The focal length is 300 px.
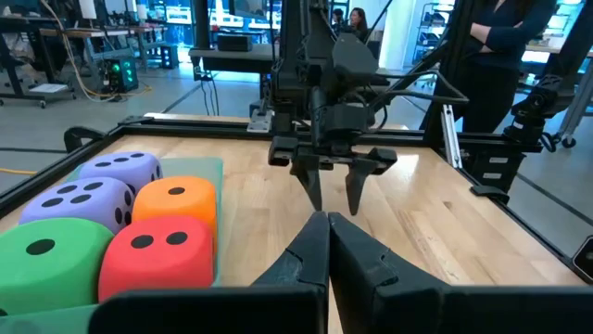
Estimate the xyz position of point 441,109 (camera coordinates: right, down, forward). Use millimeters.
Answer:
(323, -138, 676)

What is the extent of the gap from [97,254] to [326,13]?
461mm

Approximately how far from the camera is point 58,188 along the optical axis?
0.295m

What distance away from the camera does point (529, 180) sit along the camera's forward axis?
2.577 meters

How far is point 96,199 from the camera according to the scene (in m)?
0.278

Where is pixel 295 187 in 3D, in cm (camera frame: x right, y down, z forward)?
(-0.6, 2.9, 50.1)

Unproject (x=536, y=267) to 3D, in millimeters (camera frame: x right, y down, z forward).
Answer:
(286, 117, 356)

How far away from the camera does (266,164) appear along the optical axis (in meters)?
0.577

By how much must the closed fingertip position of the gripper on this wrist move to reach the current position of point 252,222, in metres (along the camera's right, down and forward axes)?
(-0.073, 0.052, 0.298)

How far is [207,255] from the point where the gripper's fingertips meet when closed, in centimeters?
16.3

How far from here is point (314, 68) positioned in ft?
1.484

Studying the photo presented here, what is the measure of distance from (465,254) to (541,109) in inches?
20.69

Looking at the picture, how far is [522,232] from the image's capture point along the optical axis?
421mm

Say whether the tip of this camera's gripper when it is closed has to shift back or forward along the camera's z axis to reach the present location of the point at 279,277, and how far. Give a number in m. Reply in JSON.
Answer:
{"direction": "back", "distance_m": 0.048}

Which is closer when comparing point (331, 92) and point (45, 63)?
point (331, 92)

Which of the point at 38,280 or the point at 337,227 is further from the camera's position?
the point at 38,280

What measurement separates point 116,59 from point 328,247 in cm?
508.1

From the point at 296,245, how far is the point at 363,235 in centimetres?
2.0

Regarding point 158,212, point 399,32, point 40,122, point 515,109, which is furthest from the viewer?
point 399,32

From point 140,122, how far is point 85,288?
0.575m

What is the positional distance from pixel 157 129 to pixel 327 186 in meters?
0.423

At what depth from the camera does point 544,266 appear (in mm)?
358

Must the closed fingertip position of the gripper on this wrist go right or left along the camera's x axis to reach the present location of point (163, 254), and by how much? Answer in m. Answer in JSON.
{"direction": "left", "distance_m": 0.113}

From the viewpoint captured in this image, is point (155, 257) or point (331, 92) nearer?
point (155, 257)

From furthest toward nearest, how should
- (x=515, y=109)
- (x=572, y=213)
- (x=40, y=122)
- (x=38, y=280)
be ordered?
(x=40, y=122)
(x=572, y=213)
(x=515, y=109)
(x=38, y=280)

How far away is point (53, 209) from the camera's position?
263 mm

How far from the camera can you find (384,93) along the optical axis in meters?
0.663
